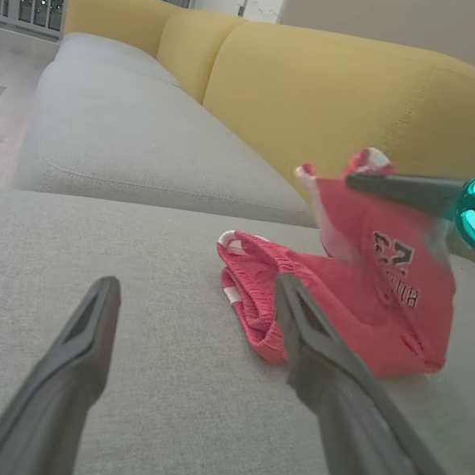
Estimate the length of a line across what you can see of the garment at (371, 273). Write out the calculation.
Actual size ≈ 17.9 cm
Opposite edges: (220, 255), (454, 284)
Size in the image = √((454 − 220)² + (284 − 255)²) = 236 px
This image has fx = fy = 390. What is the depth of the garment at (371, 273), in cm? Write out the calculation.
Depth = focal length × actual size ÷ size in the image = 390 × 17.9 ÷ 236 = 29.6 cm
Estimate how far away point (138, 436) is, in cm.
21.3
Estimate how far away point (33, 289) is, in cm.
28.4
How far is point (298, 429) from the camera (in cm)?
24.4
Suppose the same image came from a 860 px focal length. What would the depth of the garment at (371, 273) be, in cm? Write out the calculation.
Depth = focal length × actual size ÷ size in the image = 860 × 17.9 ÷ 236 = 65.2 cm
